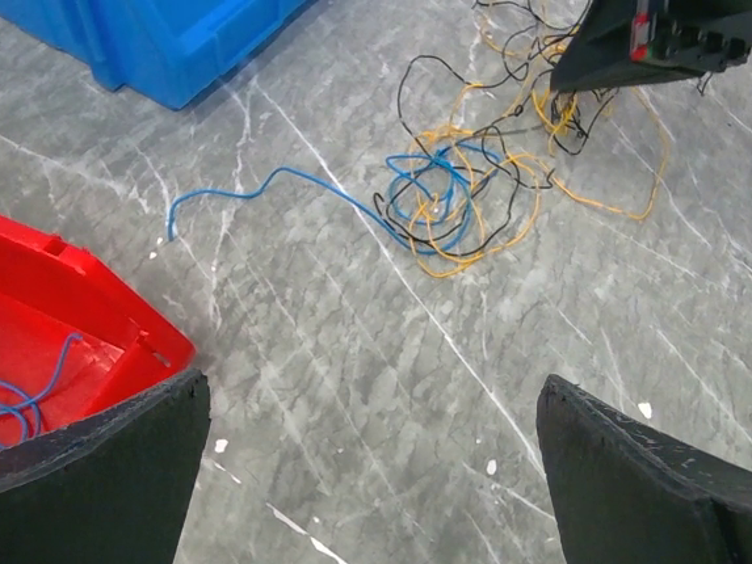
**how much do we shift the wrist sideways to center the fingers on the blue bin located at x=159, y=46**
Left by 13.1 centimeters.

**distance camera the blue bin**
32.1 centimeters.

